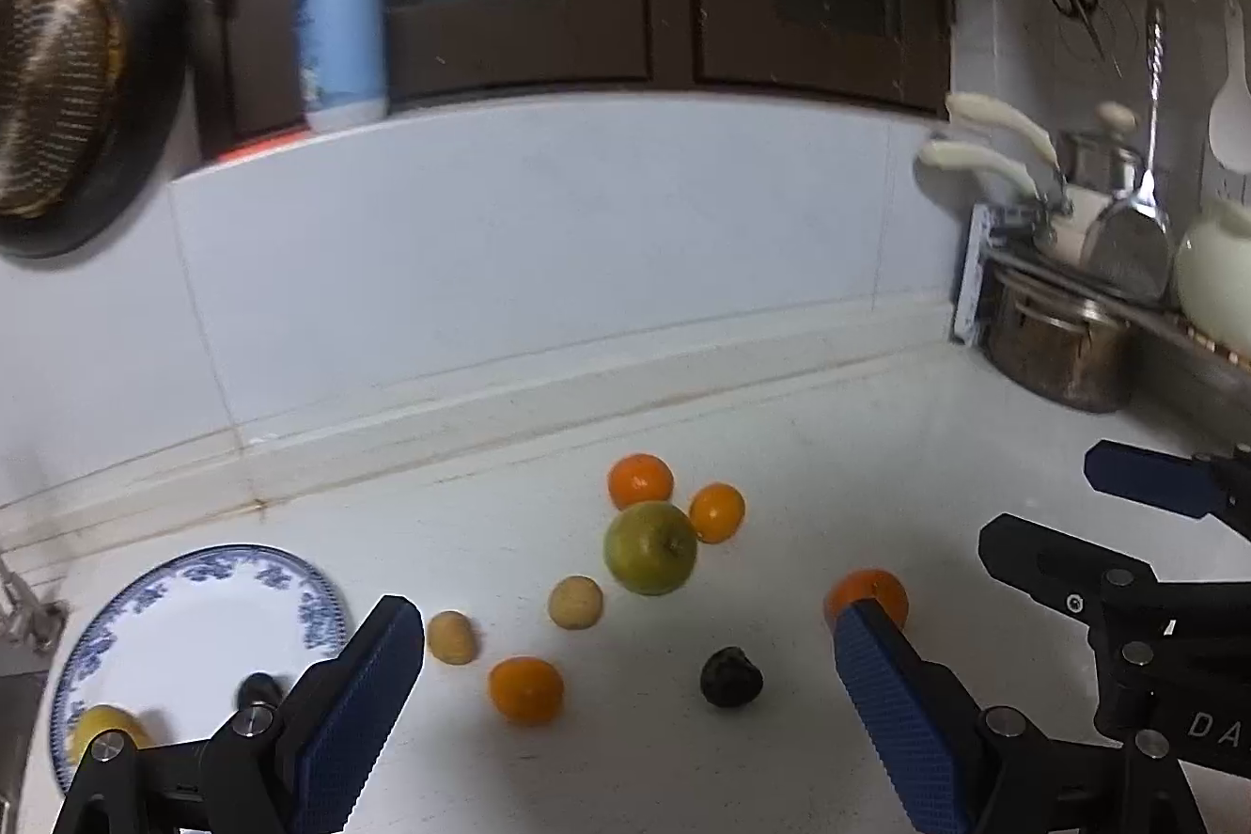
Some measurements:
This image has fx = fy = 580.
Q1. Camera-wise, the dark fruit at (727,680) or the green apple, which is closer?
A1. The dark fruit

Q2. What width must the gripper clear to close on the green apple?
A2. Around 47 mm

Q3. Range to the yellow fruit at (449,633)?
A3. Around 257 mm

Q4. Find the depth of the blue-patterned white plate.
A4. Around 275 mm

